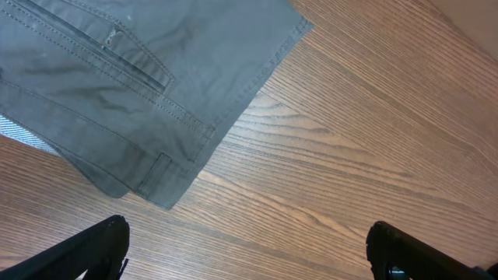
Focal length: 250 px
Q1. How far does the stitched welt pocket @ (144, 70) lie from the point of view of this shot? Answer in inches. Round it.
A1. Approximately 9 inches.

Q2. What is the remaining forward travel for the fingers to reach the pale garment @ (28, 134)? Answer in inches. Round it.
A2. 6 inches along the approach axis.

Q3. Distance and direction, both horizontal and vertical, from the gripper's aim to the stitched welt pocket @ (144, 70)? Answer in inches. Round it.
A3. Approximately 4 inches to the left and 1 inch up.

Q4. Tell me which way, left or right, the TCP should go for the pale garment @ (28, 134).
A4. left

